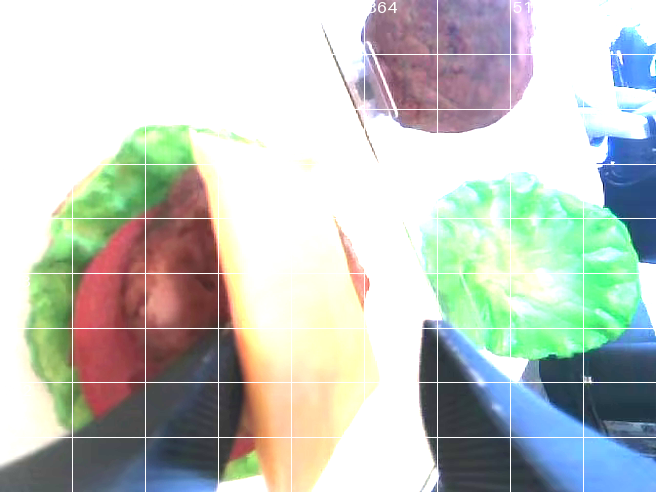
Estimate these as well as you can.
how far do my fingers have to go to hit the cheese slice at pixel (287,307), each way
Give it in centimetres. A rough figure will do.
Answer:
1 cm left, 1 cm up and 0 cm forward
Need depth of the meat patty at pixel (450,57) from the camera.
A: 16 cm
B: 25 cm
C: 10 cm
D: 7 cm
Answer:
B
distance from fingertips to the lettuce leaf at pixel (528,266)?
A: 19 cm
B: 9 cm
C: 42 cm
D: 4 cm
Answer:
A
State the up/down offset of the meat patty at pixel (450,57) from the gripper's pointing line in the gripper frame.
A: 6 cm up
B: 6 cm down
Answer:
A
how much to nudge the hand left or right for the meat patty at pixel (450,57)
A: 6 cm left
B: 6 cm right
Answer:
B
